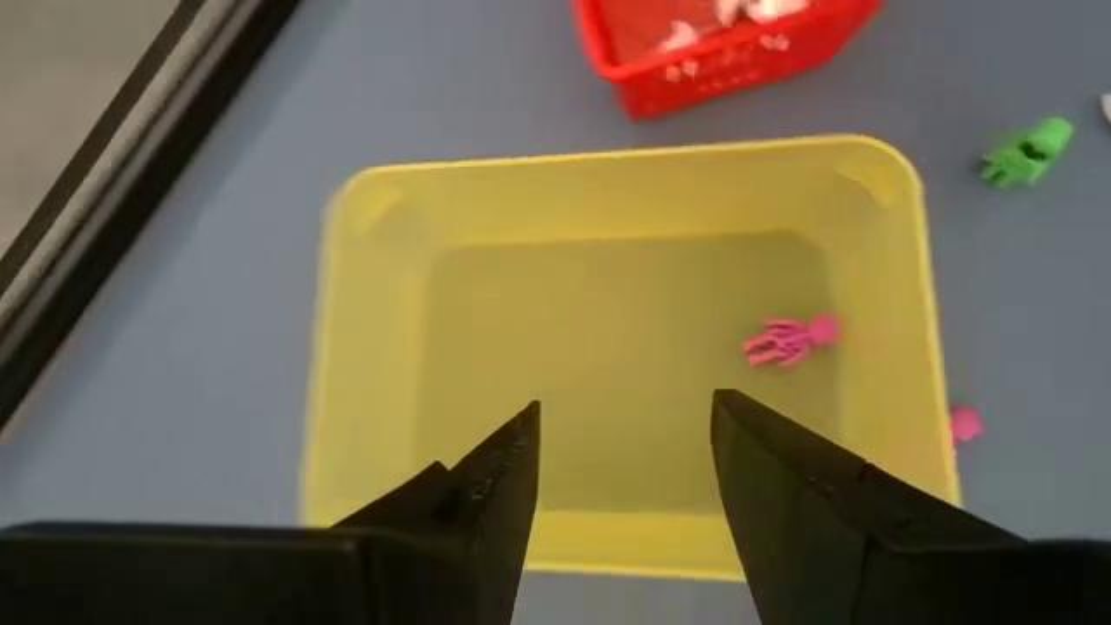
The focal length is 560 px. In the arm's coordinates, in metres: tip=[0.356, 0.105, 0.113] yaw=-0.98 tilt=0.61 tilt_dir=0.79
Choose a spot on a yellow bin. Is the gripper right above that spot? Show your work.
Yellow bin: at (625, 330)
Spot straight below the gripper: (627, 440)
Error right in the image ≈ 0.001 m
Error up in the image ≈ 0.044 m
Image right, in the arm's axes = (cos(yaw), sin(yaw)) = (cos(-0.98), sin(-0.98)) = (0.557, -0.830)
Image up, in the arm's axes = (-sin(yaw), cos(yaw)) = (0.830, 0.557)
Move = error right × image right + error up × image up = 0.001 × (0.557, -0.830) + 0.044 × (0.830, 0.557) = (0.037, 0.024) m
Target = tip + move = (0.356, 0.105) + (0.037, 0.024) = (0.393, 0.129) m
Length of the move = √(0.037² + 0.024²) = 0.044 m
Lined up (within 0.02 m)? 0.044 ≥ 0.02, so no
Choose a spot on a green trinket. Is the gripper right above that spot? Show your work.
Green trinket: at (1026, 153)
Spot straight below the gripper: (627, 440)
Error right in the image ≈ 0.146 m
Error up in the image ≈ 0.099 m
Image right, in the arm's axes = (cos(yaw), sin(yaw)) = (cos(-0.98), sin(-0.98)) = (0.557, -0.830)
Image up, in the arm's axes = (-sin(yaw), cos(yaw)) = (0.830, 0.557)
Move = error right × image right + error up × image up = 0.146 × (0.557, -0.830) + 0.099 × (0.830, 0.557) = (0.163, -0.066) m
Target = tip + move = (0.356, 0.105) + (0.163, -0.066) = (0.519, 0.039) m
Length of the move = √(0.163² + (-0.066)²) = 0.176 m
Lined up (within 0.02 m)? 0.176 ≥ 0.02, so no
